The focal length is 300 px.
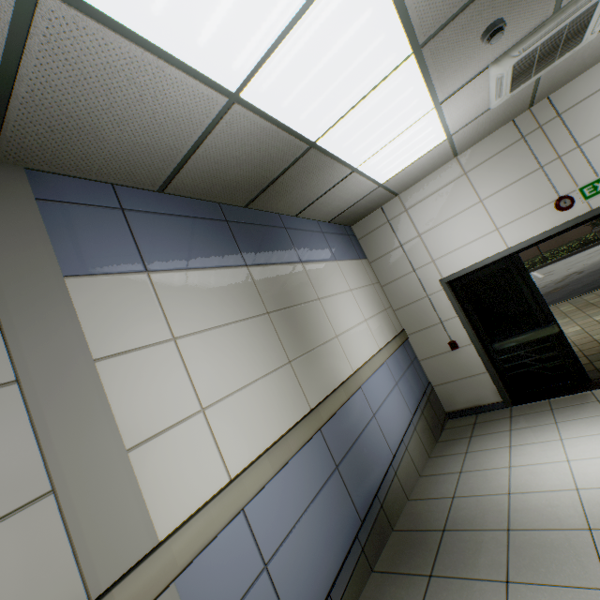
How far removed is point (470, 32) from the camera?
2.26 metres

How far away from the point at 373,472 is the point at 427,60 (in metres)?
3.68

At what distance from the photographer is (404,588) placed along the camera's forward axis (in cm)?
214

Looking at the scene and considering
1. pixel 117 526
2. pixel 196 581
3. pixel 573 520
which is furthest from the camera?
pixel 573 520

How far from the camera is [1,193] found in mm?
1572

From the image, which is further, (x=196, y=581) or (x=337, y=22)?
(x=337, y=22)

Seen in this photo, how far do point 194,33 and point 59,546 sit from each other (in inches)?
92.7

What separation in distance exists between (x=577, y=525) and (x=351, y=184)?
3798mm

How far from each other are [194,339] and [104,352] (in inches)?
22.4

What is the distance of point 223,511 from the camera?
67.4 inches

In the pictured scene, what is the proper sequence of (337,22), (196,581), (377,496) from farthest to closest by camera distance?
(377,496)
(337,22)
(196,581)

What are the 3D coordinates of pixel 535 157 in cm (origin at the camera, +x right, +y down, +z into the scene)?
(330, -199, 420)

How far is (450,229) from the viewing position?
4.88 meters

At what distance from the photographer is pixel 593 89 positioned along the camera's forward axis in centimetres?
382

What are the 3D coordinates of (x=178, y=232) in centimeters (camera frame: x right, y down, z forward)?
(-98, -54, 242)

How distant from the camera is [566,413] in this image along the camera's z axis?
3.79 metres

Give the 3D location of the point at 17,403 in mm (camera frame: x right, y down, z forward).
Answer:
(-1232, 452, 1308)

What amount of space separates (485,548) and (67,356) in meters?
3.04

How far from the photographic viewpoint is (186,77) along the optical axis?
1638 millimetres

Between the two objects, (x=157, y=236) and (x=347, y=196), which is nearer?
(x=157, y=236)

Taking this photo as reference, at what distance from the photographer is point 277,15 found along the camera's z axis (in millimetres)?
1545

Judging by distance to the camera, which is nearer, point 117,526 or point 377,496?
point 117,526

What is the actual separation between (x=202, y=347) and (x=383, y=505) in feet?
7.70
